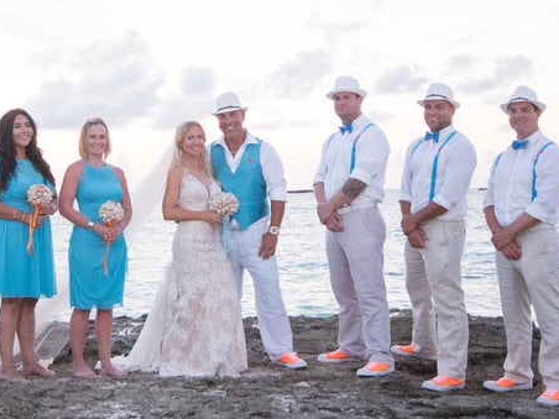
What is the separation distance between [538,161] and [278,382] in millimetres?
2520

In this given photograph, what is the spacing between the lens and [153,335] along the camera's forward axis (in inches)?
267

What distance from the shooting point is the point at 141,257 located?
27382mm

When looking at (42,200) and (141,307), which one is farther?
(141,307)

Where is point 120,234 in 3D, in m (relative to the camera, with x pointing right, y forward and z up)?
(-1.32, 6.35, -0.21)

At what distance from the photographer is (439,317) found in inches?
237

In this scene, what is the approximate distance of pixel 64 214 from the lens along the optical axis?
610cm

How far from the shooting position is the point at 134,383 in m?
6.00

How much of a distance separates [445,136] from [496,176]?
524 mm

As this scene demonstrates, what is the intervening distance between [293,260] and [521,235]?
20.5m

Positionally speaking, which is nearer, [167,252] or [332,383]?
[332,383]

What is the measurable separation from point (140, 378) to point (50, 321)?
4.73 ft

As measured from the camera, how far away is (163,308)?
6798 millimetres

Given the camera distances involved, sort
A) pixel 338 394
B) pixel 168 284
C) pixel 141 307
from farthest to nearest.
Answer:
1. pixel 141 307
2. pixel 168 284
3. pixel 338 394

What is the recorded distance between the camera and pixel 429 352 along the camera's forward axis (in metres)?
7.24

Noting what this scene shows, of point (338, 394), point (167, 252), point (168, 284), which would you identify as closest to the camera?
point (338, 394)

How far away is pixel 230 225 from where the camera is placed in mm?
6573

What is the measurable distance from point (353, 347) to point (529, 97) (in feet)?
9.26

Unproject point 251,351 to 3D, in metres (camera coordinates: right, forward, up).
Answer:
(-0.28, 7.60, -1.39)

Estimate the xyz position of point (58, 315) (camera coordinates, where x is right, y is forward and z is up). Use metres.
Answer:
(-2.09, 7.25, -1.01)

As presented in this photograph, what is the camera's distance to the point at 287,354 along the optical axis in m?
6.80

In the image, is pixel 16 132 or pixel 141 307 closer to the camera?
pixel 16 132

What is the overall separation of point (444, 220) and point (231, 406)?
2136mm
